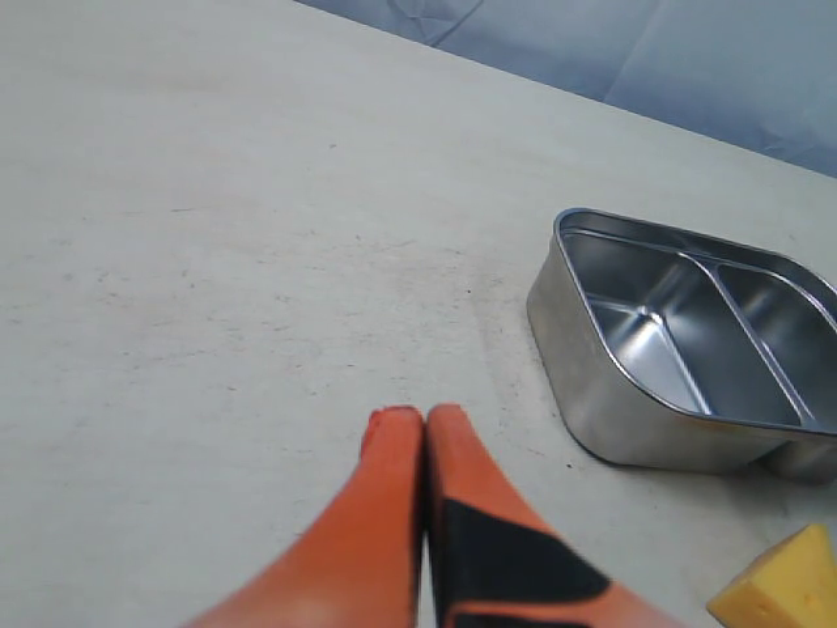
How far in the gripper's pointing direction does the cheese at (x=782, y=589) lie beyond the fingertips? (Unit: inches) 4.3
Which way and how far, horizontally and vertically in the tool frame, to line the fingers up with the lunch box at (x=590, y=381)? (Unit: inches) 3.1 right, 3.0 down
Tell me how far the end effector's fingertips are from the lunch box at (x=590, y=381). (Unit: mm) 200
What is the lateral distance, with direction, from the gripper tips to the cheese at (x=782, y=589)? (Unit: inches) 5.9 right
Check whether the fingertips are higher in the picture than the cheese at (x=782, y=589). yes
